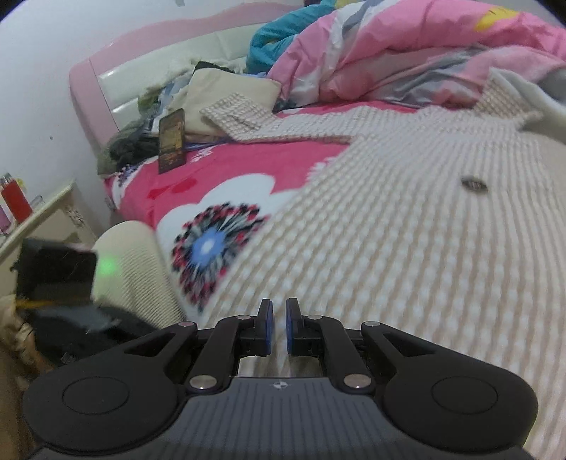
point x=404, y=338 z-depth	0.076 m
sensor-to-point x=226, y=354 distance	0.072 m
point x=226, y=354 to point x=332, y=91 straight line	0.632 m
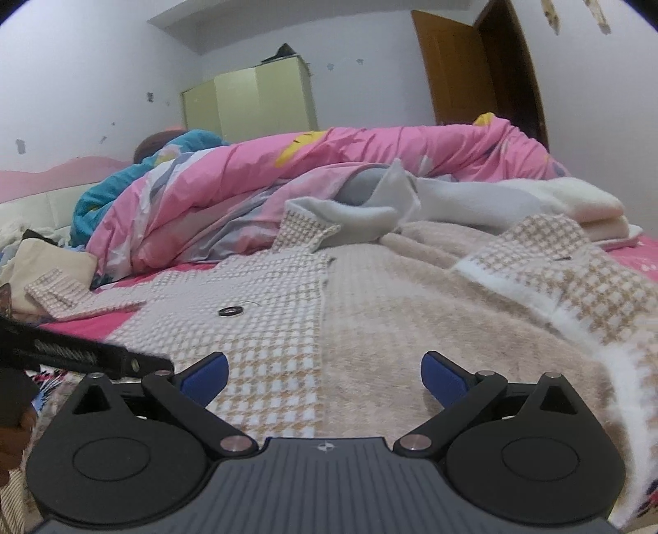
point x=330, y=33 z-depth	2.121 m
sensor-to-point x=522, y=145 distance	0.625 m
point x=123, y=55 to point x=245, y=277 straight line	2.221 m
